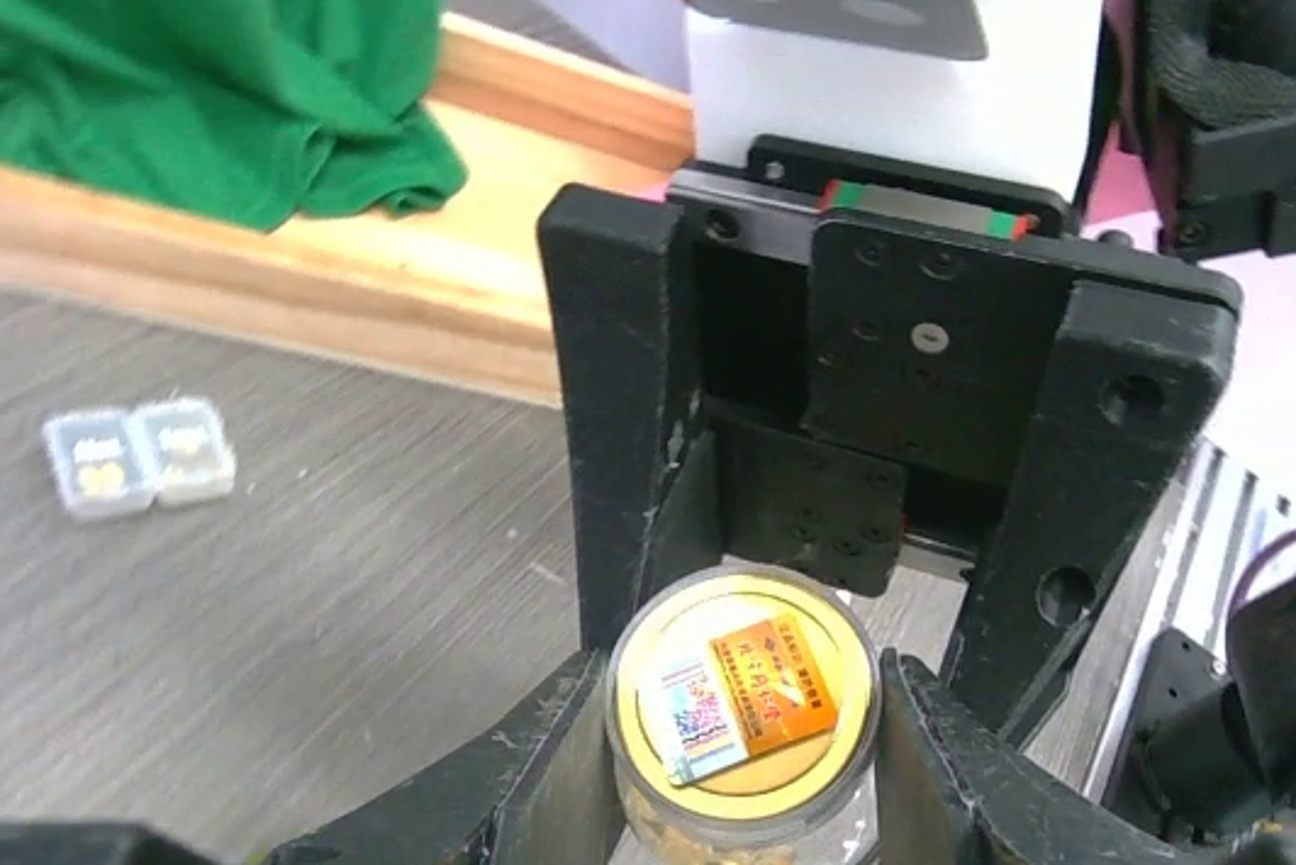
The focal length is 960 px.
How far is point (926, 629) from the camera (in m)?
0.494
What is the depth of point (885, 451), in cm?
17.3
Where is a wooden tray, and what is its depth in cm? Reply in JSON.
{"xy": [420, 293], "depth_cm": 41.8}
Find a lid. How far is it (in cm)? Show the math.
Location: (744, 671)
Endpoints: (614, 683), (871, 706)
Size in pixels = √((871 - 614)² + (706 - 683)²) = 258 px
Actual size ≈ 3.7 cm
Depth = focal length × actual size / size in pixels = 960 × 3.7 / 258 = 13.8 cm
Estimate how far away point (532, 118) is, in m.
0.581
